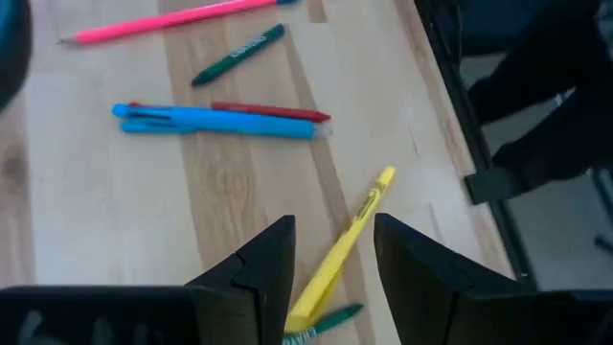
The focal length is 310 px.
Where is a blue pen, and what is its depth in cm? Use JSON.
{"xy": [147, 119], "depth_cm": 20.0}
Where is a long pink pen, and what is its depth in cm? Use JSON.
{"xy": [92, 36], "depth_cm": 21.0}
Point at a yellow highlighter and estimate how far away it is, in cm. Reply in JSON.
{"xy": [309, 307], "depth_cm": 19.6}
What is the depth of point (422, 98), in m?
0.274
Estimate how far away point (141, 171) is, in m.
0.200
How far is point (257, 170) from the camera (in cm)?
21.9
